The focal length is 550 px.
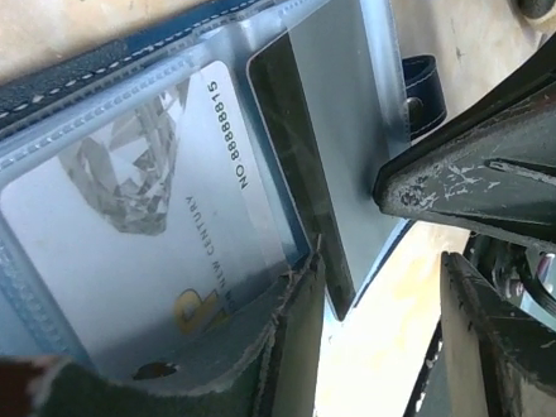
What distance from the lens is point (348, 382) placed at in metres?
0.189

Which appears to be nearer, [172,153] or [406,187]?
[172,153]

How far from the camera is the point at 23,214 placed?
8.8 cm

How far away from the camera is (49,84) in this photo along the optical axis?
97 millimetres

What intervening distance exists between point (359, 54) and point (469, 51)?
4.83 inches

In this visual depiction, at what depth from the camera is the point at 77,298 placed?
9.6 cm

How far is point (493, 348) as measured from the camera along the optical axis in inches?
3.11

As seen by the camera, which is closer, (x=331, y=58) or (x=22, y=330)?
(x=22, y=330)

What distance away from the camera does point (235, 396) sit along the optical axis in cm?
6.4

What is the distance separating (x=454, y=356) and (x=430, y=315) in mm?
139

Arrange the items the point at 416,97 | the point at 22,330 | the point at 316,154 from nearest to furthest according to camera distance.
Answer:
the point at 22,330 < the point at 316,154 < the point at 416,97

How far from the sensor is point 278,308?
104mm

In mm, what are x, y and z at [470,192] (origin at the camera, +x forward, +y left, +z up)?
(164, -60, 5)

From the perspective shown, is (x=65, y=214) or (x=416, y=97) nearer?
(x=65, y=214)

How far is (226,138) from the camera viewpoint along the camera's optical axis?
119 millimetres

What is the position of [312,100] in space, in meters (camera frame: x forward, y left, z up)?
(0.141, -0.009, 0.028)

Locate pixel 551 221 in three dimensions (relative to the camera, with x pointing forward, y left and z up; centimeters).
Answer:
(17.1, -9.2, -0.5)

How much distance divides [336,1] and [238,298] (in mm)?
83

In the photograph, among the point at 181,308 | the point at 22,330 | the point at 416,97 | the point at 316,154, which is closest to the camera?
the point at 22,330

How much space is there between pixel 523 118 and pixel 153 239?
10.7 cm

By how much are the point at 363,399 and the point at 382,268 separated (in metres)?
0.048

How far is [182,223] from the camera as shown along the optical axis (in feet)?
0.366

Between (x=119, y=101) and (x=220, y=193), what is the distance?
0.030 metres
